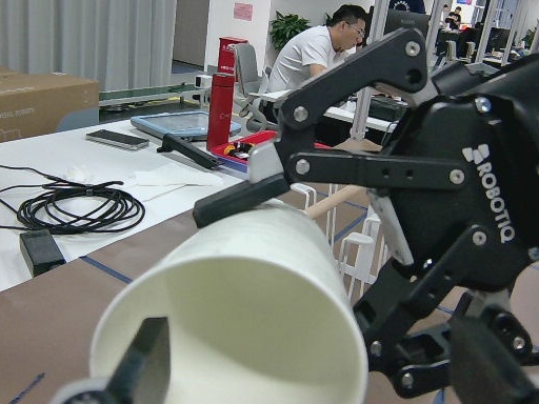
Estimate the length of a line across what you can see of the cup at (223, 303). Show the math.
Physical size ≈ 7.0 cm
Edges: (111, 303), (348, 303)
Size in the image = 348 - 111 = 237 px
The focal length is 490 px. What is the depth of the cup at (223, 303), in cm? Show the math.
Distance = focal length · physical size / size in the image = 490 · 7.0 / 237 = 14.5 cm
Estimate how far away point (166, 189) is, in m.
1.103
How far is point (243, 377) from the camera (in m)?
0.161
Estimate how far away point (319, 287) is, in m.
0.130
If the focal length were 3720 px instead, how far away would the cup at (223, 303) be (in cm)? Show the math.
Distance = focal length · physical size / size in the image = 3720 · 7.0 / 237 = 109.9 cm
